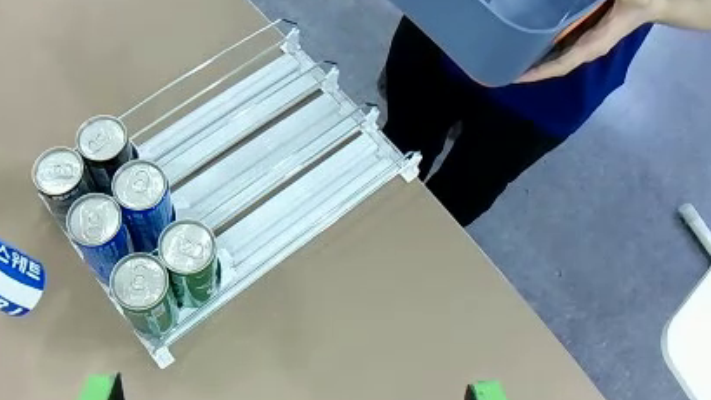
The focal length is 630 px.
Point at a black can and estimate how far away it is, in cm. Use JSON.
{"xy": [103, 143], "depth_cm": 59.6}
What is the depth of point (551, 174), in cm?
182.0
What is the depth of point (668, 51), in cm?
206.8
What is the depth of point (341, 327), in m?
0.673
